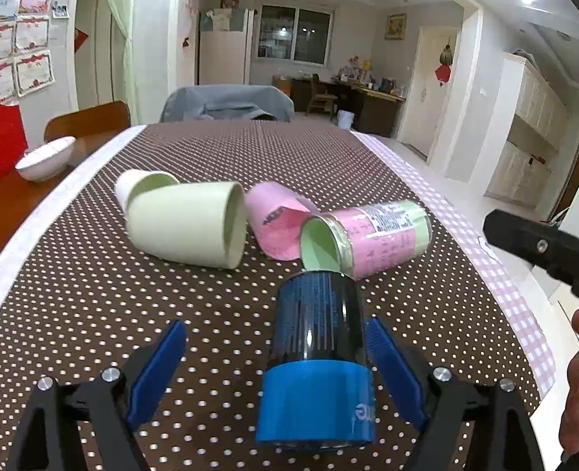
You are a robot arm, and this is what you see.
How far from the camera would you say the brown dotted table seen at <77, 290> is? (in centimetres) About 18 centimetres
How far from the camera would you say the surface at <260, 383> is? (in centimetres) About 16 centimetres
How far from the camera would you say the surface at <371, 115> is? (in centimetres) About 352 centimetres
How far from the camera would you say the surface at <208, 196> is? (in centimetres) About 20 centimetres
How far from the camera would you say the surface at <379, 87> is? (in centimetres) About 352 centimetres
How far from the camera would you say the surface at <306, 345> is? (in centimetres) About 11 centimetres
